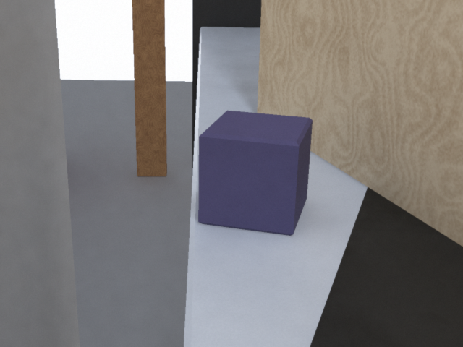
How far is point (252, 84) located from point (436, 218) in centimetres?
26.0

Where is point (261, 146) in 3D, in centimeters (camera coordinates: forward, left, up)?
(21.4, -1.0, 0.9)

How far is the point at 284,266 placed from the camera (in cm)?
20.3

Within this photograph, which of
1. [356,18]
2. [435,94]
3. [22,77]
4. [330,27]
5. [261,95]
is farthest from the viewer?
[22,77]

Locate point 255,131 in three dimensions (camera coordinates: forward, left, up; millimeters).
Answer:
(222, -8, 15)

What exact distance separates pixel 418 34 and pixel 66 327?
76.1cm

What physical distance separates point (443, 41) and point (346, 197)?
7.6cm

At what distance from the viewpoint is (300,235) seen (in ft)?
0.737

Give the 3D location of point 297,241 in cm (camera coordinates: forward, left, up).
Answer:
(22.0, -2.4, -2.4)

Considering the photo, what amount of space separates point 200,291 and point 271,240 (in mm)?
43

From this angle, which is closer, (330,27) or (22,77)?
(330,27)

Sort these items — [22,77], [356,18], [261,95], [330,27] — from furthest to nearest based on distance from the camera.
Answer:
1. [22,77]
2. [261,95]
3. [330,27]
4. [356,18]

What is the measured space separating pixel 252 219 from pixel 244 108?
0.184m

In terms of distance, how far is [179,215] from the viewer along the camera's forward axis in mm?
2398

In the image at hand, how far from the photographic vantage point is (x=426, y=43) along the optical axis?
22.5cm

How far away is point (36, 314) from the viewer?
2.345ft

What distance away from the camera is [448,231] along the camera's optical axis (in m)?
0.224

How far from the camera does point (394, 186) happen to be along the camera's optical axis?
25.2cm

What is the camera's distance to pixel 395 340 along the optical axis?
165mm

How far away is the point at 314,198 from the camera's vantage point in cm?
25.8

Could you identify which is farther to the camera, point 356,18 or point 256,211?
point 356,18

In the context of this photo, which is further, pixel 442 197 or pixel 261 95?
pixel 261 95

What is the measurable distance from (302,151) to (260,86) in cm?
15.0
